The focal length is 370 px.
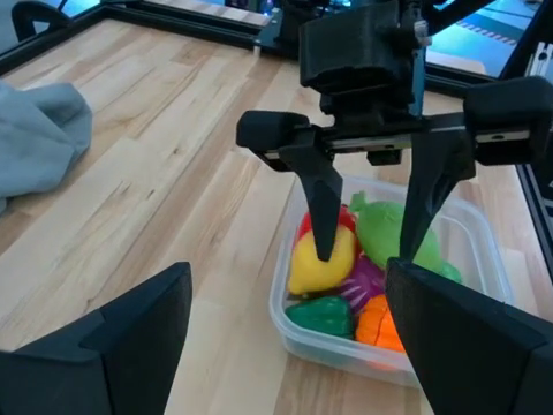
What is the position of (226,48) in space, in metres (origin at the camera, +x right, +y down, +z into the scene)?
(-0.092, -0.288, 0.675)

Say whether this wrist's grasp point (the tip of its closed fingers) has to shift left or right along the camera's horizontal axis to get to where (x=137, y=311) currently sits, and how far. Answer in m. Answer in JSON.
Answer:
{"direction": "left", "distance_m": 0.030}

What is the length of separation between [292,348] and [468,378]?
0.714 ft

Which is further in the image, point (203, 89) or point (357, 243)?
point (203, 89)

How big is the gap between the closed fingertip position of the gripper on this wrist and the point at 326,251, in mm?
156

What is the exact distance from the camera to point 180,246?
351 mm

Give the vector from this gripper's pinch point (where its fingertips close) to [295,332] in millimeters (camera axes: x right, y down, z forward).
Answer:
(9, 61, 132)

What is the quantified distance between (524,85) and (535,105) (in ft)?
0.04

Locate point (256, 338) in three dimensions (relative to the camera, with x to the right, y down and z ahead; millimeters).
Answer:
(-17, 105, 298)

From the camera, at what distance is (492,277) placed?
30.4 cm

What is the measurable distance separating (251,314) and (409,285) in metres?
0.24

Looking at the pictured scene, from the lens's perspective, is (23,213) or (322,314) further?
(23,213)

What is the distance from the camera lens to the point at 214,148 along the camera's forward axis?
46.5cm

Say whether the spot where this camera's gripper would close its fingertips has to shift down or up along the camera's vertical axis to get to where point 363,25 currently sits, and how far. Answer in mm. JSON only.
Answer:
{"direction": "up", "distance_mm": 113}

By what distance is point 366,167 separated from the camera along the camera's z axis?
1.582 ft

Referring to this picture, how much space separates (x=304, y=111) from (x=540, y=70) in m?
0.35

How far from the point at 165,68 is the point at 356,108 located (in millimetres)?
448

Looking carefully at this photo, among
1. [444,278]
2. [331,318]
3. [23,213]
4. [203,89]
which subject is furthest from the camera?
[203,89]

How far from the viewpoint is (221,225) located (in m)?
0.38

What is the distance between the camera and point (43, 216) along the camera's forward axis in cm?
35.0

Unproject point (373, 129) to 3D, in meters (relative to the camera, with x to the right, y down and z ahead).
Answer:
(0.062, -0.050, 0.245)

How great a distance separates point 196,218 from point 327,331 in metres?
0.18

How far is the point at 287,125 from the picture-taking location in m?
0.27

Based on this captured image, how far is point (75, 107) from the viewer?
0.45 m

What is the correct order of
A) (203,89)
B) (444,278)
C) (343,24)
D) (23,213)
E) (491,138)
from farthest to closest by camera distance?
(203,89) → (23,213) → (491,138) → (343,24) → (444,278)

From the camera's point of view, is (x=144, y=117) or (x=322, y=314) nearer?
(x=322, y=314)

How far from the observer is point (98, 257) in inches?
12.88
